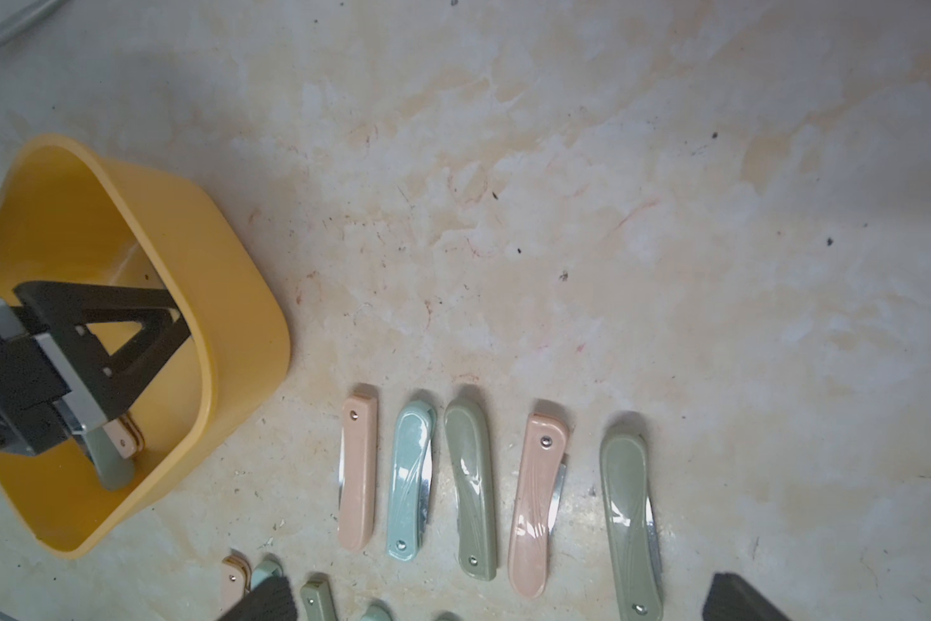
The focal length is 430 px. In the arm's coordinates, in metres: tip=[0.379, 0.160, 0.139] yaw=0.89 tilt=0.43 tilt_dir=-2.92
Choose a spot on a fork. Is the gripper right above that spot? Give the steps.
Fork: at (20, 21)
Going straight down, the gripper lands at: (594, 398)
Gap right in the picture ≈ -0.385 m
Gap up in the picture ≈ 0.204 m
Picture right, in the arm's axes = (cos(yaw), sin(yaw)) = (cos(0.89), sin(0.89)) = (0.629, 0.777)
Picture up, in the arm's axes = (-sin(yaw), cos(yaw)) = (-0.777, 0.629)
Move = gap right × picture right + gap up × picture up = -0.385 × (0.629, 0.777) + 0.204 × (-0.777, 0.629) = (-0.401, -0.171) m
Target = tip + move = (0.379, 0.160) + (-0.401, -0.171) = (-0.022, -0.011) m
Distance to move = √((-0.401)² + (-0.171)²) = 0.436 m
Lined up (within 0.02 m)? 0.436 ≥ 0.02, so no
